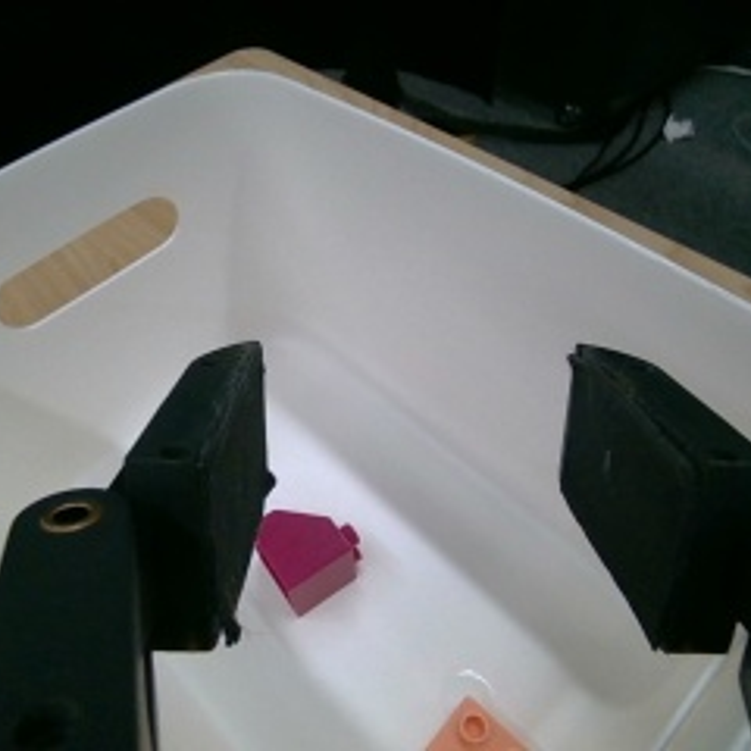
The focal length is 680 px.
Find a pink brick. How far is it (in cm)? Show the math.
Position in the image: (311, 558)
Edges: (287, 511), (336, 591)
Apparent size = sqrt((336 - 287)^2 + (591 - 511)^2) = 94 px
Actual size: about 3.8 cm
Depth = focal length * actual size / apparent size = 680 * 3.8 / 94 = 27.5 cm
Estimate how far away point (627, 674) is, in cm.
25.3
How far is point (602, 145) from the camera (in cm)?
154.7
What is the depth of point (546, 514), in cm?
29.1
